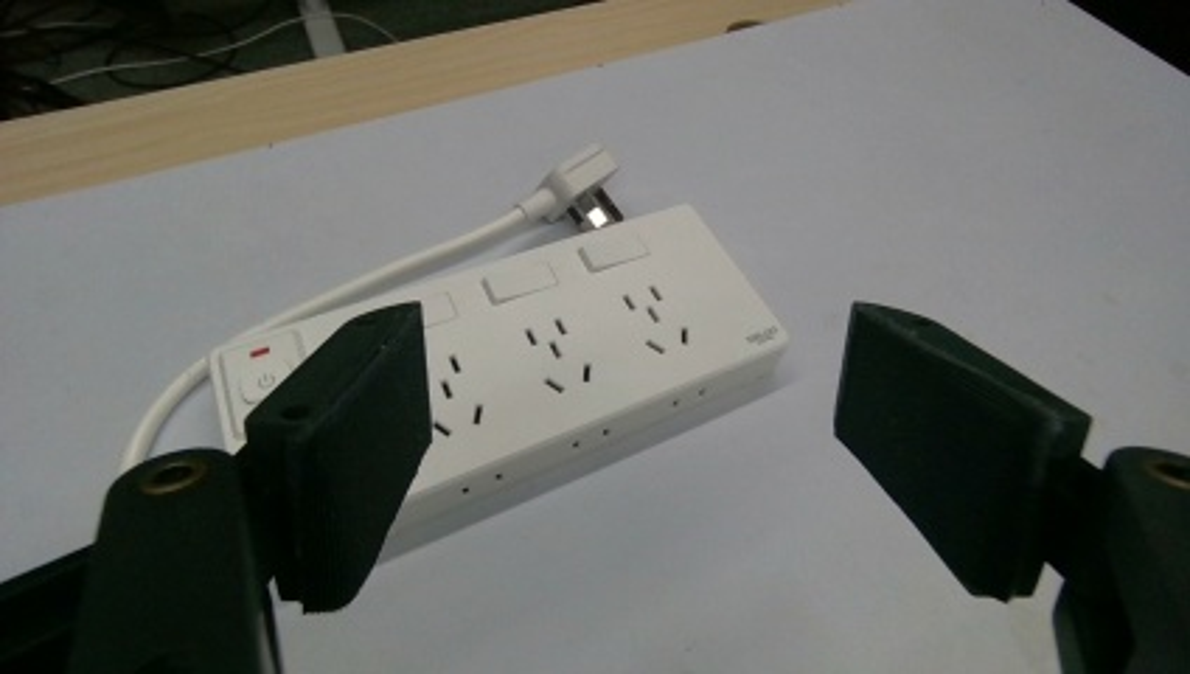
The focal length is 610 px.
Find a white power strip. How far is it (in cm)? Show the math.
Location: (593, 332)
Edge pixels: (467, 270), (534, 473)
Size in pixels = sqrt((534 - 467)^2 + (473 - 270)^2) = 214 px
Physical size: about 8.8 cm
Distance from the camera = focal length * physical size / size in pixels = 610 * 8.8 / 214 = 25.1 cm
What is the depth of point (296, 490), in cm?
6.8
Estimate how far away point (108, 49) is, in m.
1.315
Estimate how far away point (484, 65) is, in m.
0.403
